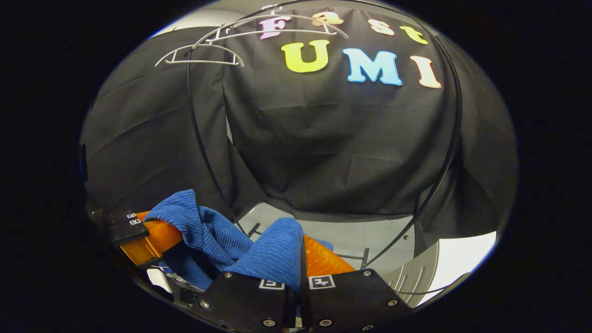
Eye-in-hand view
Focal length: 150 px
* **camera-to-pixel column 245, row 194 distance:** 1071 mm.
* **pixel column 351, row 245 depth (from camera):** 821 mm.
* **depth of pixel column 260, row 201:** 1126 mm.
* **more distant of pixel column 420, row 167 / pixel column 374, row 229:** Pixel column 374, row 229.
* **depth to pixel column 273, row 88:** 797 mm.
